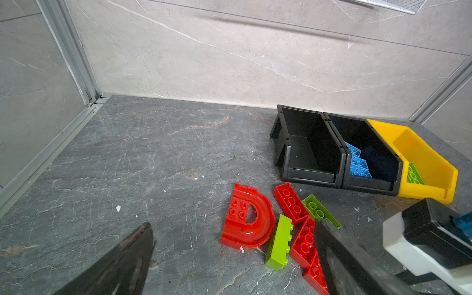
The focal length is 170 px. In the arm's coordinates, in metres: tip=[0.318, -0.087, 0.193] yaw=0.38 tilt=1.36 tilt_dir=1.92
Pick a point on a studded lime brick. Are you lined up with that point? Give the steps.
Studded lime brick: at (276, 261)
Where the gripper would land if lowered straight down: below the image
Gap right in the image ~ 0.075 m
Gap up in the image ~ 0.034 m
Image right, in the arm's axes = (cos(yaw), sin(yaw)) = (cos(0.38), sin(0.38)) = (0.929, 0.371)
Image up, in the arm's axes = (-sin(yaw), cos(yaw)) = (-0.371, 0.929)
Move = gap right * image right + gap up * image up = 0.075 * (0.929, 0.371) + 0.034 * (-0.371, 0.929) = (0.057, 0.059) m
New position = tip + move = (0.318, -0.087) + (0.057, 0.059) = (0.375, -0.028) m
Length of the move = sqrt(0.057**2 + 0.059**2) = 0.082 m
Lined up (within 0.02 m)? 0.082 >= 0.02, so no
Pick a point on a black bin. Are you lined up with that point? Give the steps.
Black bin: at (310, 153)
Where the gripper would land if lowered straight down: below the image
Gap right in the image ~ 0.220 m
Gap up in the image ~ 0.267 m
Image right, in the arm's axes = (cos(yaw), sin(yaw)) = (cos(0.38), sin(0.38)) = (0.929, 0.371)
Image up, in the arm's axes = (-sin(yaw), cos(yaw)) = (-0.371, 0.929)
Move = gap right * image right + gap up * image up = 0.220 * (0.929, 0.371) + 0.267 * (-0.371, 0.929) = (0.105, 0.330) m
New position = tip + move = (0.318, -0.087) + (0.105, 0.330) = (0.423, 0.243) m
Length of the move = sqrt(0.105**2 + 0.330**2) = 0.346 m
Lined up (within 0.02 m)? 0.346 >= 0.02, so no
